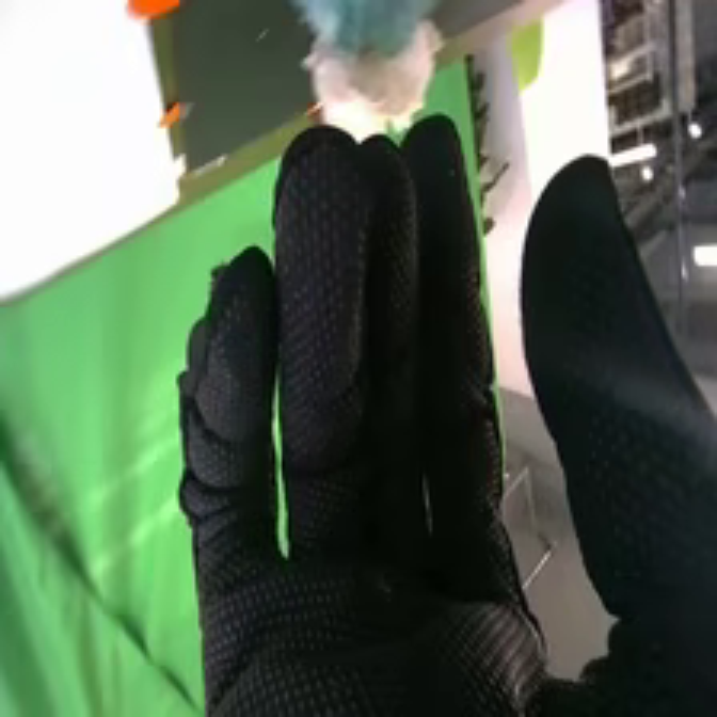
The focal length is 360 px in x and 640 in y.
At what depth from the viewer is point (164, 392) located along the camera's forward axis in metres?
1.162

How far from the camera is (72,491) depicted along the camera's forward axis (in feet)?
3.481

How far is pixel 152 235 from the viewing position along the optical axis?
3.665ft

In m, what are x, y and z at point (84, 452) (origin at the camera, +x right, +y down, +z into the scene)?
(-0.831, 0.164, 1.074)

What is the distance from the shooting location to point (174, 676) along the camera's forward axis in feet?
3.897

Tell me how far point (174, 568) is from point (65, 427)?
1.299 feet

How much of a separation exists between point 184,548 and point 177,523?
53 mm

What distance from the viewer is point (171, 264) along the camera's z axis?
1148 millimetres

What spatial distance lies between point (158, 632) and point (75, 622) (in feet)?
0.734

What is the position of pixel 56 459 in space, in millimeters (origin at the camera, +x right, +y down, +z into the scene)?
(-891, 169, 1043)

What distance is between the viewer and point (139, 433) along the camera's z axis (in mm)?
1133

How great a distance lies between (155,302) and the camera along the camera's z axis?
1.135 m

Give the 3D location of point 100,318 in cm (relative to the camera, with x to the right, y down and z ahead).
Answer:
(-78.3, -6.3, 107.4)

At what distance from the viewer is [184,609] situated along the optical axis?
1.194 metres

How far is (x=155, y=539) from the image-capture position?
116.2cm

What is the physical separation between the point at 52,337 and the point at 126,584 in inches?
18.45

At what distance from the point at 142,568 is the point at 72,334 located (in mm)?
453

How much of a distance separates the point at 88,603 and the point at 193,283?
24.69 inches
